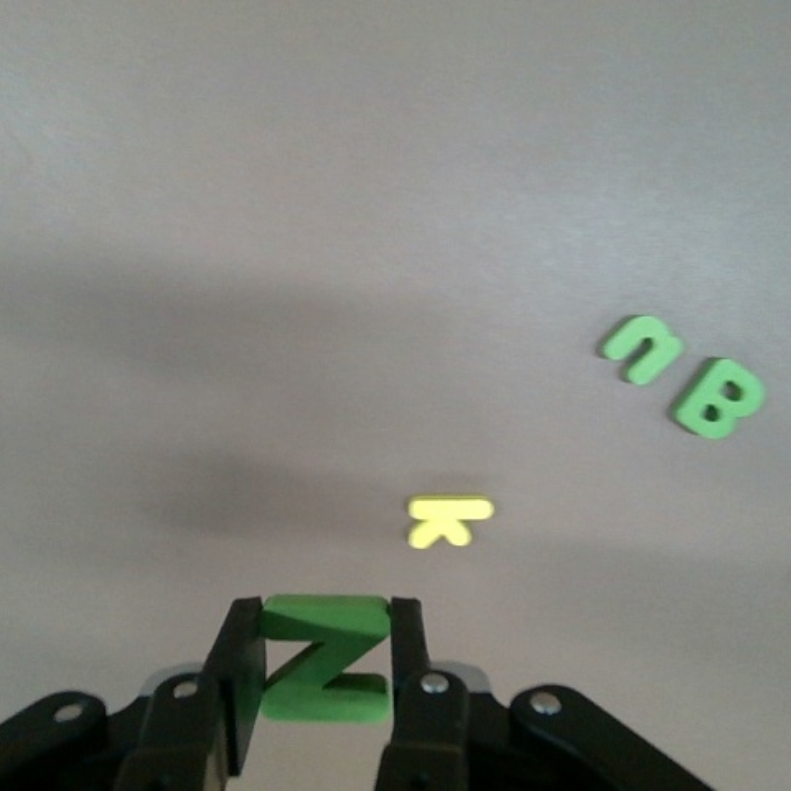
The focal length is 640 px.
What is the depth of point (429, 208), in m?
0.255
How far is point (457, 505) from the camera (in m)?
0.267
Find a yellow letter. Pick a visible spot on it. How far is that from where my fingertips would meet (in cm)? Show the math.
Where the fingertips would meet: at (325, 630), depth ≈ 16.4 cm
Yellow letter: at (450, 521), depth ≈ 26.9 cm
Forward = object depth - fingertip depth = 26.9 - 16.4 = 10.5 cm
Right of the fingertips ≈ 4.6 cm
Down from the fingertips ≈ -0.8 cm
Straight-line distance = √(forward² + right² + down²) = √(10.5² + 4.6² + (-0.8)²) = 11.5 cm
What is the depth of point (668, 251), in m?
0.252
